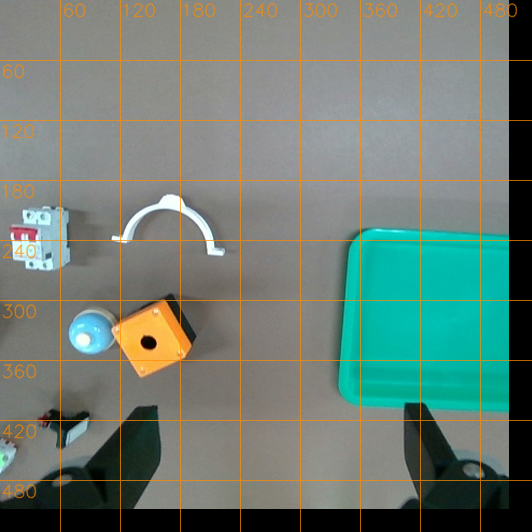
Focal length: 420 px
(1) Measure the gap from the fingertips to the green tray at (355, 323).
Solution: 0.424 metres.
